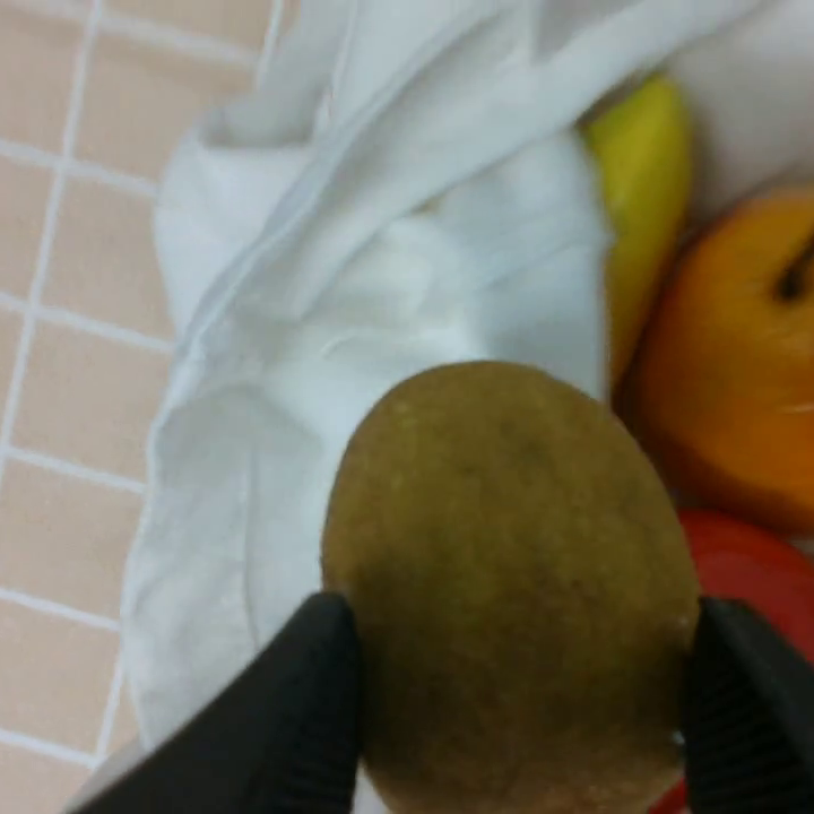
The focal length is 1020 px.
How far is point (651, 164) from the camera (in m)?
0.214
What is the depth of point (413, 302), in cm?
22.4
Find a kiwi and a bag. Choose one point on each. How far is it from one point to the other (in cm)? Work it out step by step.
Kiwi: pixel (507, 557), depth ≈ 10.7 cm
Bag: pixel (381, 222), depth ≈ 22.1 cm
Gap in the image plane ≈ 6.3 cm
Depth gap = 22.1 − 10.7 = 11.4 cm
Total distance = √(gap in the image plane² + depth gap²) = √(6.3² + 11.4²) = 13.0 cm
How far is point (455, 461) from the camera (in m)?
0.114
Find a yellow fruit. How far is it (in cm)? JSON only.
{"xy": [638, 133], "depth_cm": 21.4}
